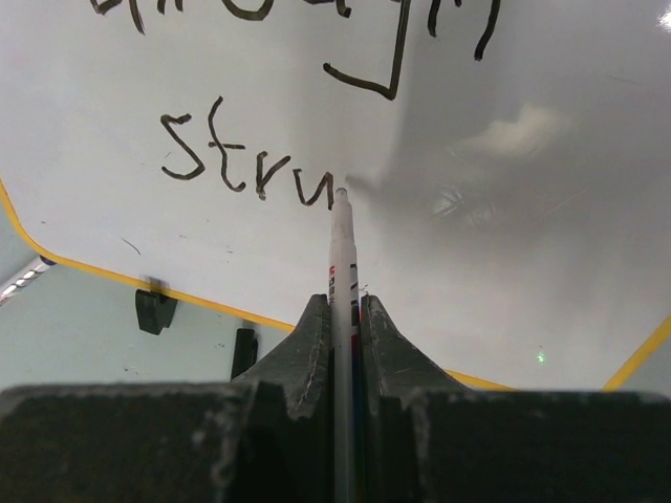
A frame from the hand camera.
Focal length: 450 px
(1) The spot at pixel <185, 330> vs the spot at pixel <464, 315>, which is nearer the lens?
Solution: the spot at pixel <464, 315>
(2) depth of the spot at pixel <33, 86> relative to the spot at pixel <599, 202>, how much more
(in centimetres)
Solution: roughly 4 centimeters
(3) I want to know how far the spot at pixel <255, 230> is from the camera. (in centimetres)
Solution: roughly 22 centimeters
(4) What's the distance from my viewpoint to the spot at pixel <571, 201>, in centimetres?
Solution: roughly 17 centimeters
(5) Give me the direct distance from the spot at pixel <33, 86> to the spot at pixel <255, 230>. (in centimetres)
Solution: roughly 12 centimeters
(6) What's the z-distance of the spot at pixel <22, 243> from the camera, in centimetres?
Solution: roughly 31 centimeters
